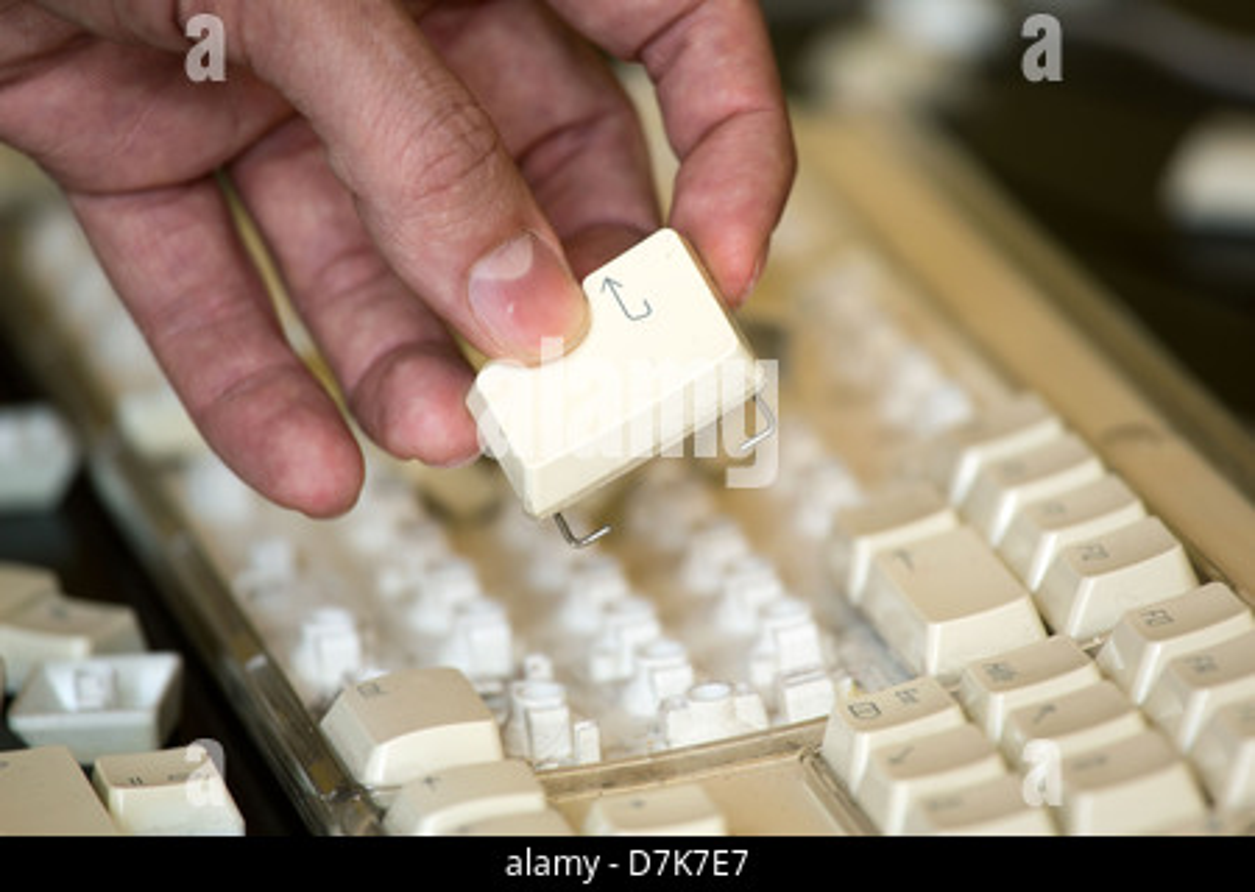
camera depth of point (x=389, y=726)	39.2 cm
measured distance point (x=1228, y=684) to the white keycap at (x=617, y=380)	9.2 cm
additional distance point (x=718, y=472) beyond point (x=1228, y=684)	8.8 cm
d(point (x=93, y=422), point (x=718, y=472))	10.9 cm
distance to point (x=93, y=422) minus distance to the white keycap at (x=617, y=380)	10.0 cm
